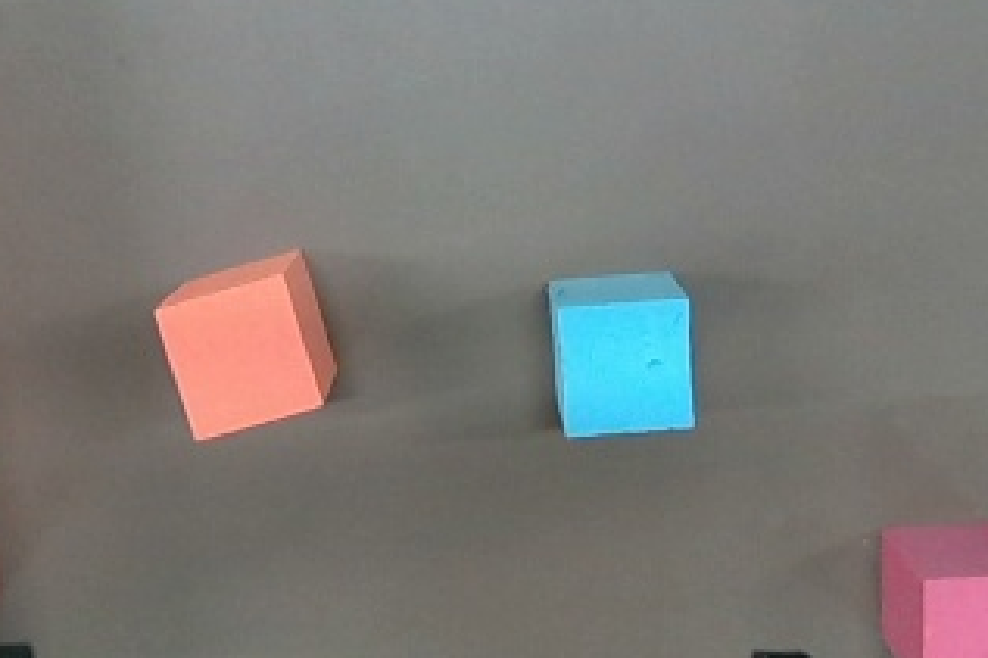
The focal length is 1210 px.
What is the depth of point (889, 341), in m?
0.589
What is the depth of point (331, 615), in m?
0.611
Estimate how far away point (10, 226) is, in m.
0.579
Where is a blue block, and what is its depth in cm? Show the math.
Pixel: (621, 325)
Endpoints: (556, 359), (690, 349)
Size in pixels = sqrt((690 - 556)^2 + (359 - 349)^2) = 134 px
Actual size ≈ 5.8 cm
Depth = focal length * actual size / size in pixels = 1210 * 5.8 / 134 = 52.4 cm
